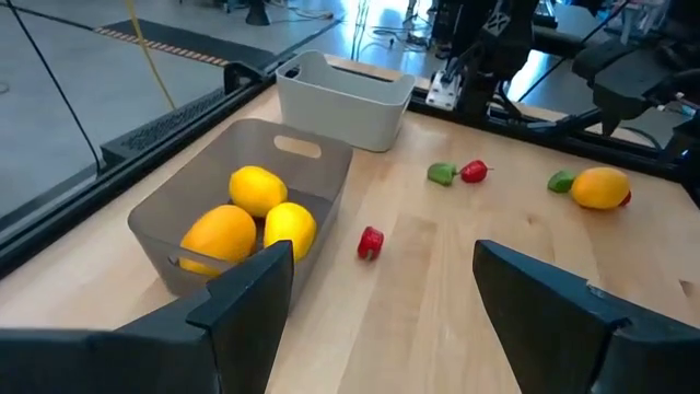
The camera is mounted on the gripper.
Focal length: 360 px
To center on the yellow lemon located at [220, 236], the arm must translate left.
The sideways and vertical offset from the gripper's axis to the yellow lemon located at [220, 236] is 4.9 inches left and 3.0 inches down.
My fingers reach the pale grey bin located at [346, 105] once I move 0.8 inches left, 0.5 inches up and 16.1 inches forward.
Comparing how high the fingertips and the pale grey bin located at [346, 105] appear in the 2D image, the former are lower.
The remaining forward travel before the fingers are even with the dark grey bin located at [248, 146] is 12.2 inches.
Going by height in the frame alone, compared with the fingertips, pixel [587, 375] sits lower.
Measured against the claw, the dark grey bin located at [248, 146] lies left.
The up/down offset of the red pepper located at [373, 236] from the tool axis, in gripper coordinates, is 4.0 inches down.
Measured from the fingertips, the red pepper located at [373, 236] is 10.0 inches away.
